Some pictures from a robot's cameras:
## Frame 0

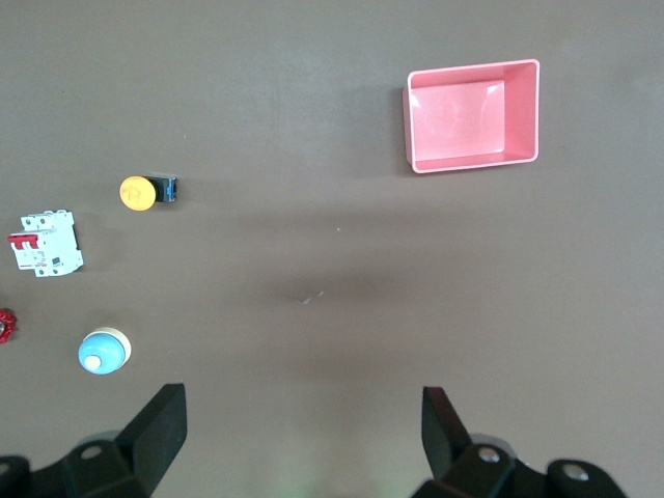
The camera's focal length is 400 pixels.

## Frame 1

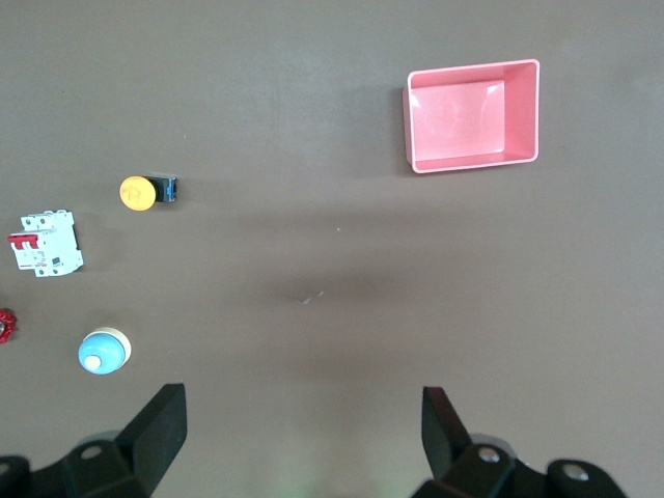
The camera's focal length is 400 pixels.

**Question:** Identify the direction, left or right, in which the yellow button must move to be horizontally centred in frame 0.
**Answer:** right

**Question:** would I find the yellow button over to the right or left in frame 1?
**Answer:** left

